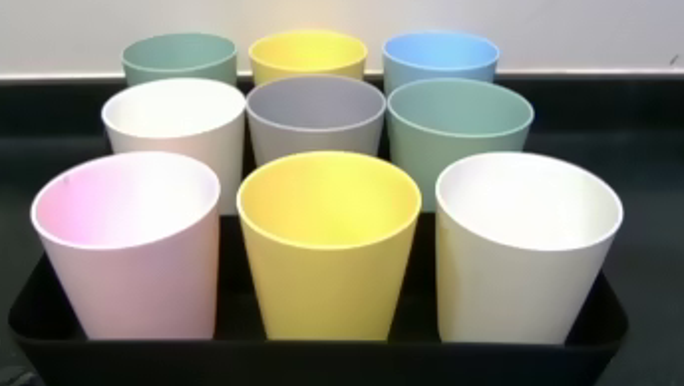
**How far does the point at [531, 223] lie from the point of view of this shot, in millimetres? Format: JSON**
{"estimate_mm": 299}

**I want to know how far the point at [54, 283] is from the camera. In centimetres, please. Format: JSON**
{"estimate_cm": 30.2}

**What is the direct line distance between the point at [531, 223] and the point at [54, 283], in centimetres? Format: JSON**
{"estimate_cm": 22.7}

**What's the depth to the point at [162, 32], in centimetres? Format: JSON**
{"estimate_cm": 46.5}

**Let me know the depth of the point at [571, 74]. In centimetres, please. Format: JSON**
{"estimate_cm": 49.5}

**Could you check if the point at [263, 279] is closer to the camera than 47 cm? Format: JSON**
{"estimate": true}

